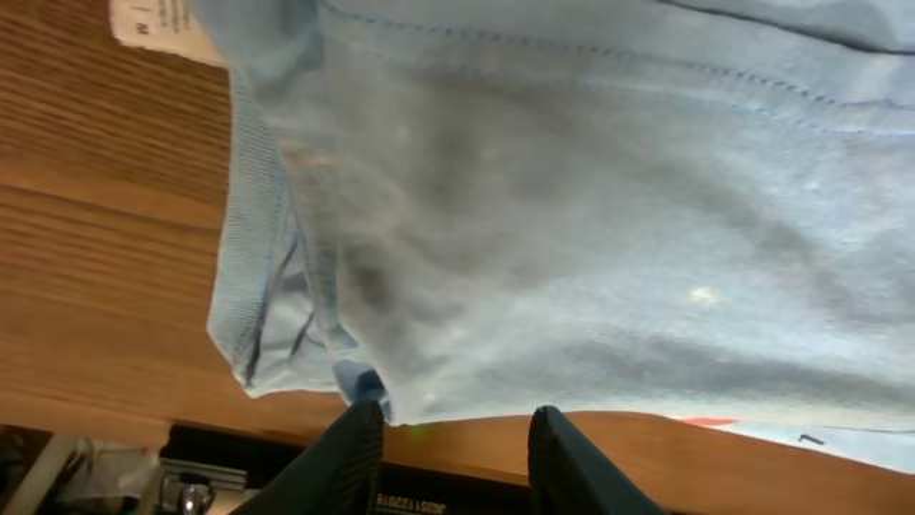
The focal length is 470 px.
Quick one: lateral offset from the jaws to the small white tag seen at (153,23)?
6.5cm to the left
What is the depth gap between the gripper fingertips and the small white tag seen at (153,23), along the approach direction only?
~4.1cm
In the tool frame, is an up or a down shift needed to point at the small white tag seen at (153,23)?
up
